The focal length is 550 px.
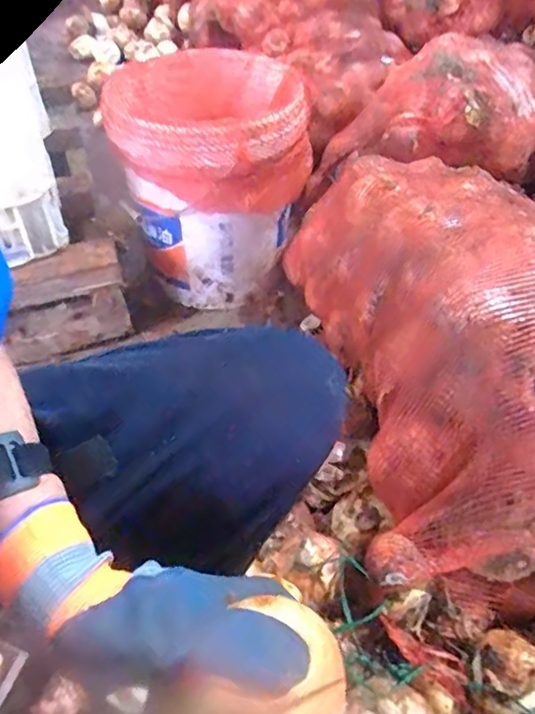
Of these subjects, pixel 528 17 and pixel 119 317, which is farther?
pixel 528 17

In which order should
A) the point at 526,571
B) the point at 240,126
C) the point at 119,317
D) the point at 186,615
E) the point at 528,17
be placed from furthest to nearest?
the point at 528,17 → the point at 119,317 → the point at 240,126 → the point at 526,571 → the point at 186,615

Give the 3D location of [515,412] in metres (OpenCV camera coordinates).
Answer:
(0.230, 0.051, 0.509)

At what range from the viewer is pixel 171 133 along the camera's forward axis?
706mm

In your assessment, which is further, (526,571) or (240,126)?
(240,126)

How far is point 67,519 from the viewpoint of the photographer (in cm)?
29.0

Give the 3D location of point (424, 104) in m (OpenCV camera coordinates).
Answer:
(0.264, -0.424, 0.922)

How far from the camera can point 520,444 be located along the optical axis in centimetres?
51.2

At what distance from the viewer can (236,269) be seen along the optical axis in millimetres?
895

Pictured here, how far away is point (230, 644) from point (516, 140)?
99.4 centimetres

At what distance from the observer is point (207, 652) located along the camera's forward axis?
0.790 ft

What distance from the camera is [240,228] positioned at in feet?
2.75

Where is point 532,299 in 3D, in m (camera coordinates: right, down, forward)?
(0.252, -0.055, 0.522)

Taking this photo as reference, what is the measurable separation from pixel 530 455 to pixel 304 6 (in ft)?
3.50

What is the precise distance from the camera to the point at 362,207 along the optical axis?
29.04 inches

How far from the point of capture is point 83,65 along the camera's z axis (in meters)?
1.63

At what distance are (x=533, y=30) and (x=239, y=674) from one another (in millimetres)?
1438

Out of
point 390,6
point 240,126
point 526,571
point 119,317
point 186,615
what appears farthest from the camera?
point 390,6

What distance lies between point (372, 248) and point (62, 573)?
0.55m

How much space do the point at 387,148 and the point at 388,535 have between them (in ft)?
2.28

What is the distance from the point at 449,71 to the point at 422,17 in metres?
0.39

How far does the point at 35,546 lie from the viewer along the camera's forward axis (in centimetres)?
27.1

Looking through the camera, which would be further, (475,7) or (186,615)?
(475,7)
